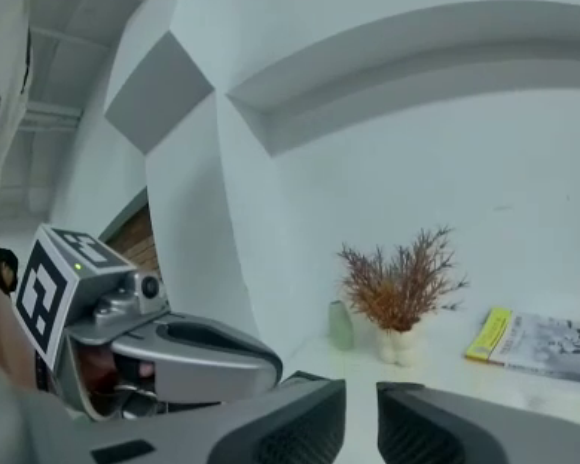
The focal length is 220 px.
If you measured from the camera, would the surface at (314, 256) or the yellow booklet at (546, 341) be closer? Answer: yellow booklet at (546, 341)
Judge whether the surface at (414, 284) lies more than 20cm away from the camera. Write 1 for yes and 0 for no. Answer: 1
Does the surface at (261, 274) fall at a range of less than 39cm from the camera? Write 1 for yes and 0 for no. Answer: 0
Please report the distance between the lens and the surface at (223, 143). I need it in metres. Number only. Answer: 0.559
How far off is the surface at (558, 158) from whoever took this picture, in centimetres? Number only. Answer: 27.4
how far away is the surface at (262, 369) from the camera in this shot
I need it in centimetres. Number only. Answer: 12.4
